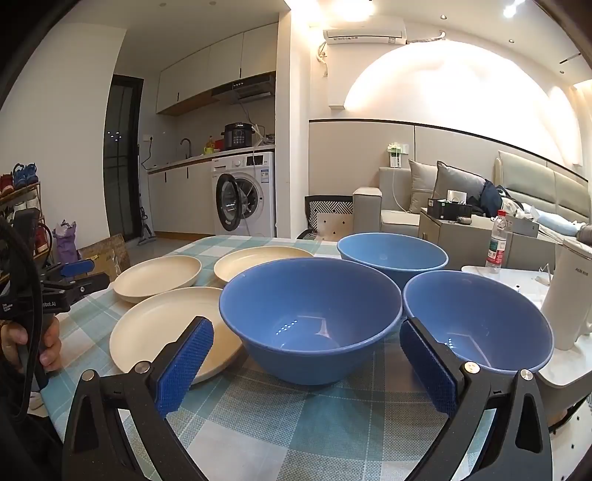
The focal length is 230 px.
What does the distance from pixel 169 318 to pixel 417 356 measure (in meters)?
0.312

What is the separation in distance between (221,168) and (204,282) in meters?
1.679

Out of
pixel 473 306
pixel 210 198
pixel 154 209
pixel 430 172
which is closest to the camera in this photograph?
pixel 473 306

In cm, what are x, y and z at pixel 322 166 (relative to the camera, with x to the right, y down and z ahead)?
(15.6, -86.7, 209.9)

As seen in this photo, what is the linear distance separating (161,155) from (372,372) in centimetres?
319.0

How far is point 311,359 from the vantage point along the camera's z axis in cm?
13.0

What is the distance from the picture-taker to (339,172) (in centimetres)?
207.4

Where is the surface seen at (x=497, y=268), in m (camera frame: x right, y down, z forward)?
(0.681, 0.045, 0.596)

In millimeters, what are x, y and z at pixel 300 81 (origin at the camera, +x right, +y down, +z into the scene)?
(-57, -1577, 1619)

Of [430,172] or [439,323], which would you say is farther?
[430,172]

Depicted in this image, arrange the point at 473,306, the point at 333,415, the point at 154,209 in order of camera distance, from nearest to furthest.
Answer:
the point at 333,415 < the point at 473,306 < the point at 154,209

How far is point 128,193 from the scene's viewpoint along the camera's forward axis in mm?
1995

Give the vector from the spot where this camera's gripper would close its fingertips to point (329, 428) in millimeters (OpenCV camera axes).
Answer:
(18, 106, 17)

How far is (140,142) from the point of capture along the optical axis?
193.2cm

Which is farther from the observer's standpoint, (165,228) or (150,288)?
(165,228)

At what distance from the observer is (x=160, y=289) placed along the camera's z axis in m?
0.363

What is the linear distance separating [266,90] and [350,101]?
34.58 inches

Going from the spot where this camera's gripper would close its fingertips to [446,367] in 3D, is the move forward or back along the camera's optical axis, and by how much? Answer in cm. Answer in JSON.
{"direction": "back", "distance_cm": 6.7}

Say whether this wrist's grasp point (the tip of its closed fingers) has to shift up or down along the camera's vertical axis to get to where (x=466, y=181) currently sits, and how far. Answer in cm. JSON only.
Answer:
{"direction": "up", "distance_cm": 57.0}

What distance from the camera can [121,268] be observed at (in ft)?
4.639

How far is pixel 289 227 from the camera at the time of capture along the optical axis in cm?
185.3

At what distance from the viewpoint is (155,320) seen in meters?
0.262

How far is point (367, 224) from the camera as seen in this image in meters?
1.405

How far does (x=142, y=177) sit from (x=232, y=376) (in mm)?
2911

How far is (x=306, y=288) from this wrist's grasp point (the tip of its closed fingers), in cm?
14.4

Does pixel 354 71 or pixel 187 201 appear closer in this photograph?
pixel 354 71

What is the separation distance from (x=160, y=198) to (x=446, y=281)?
2852mm
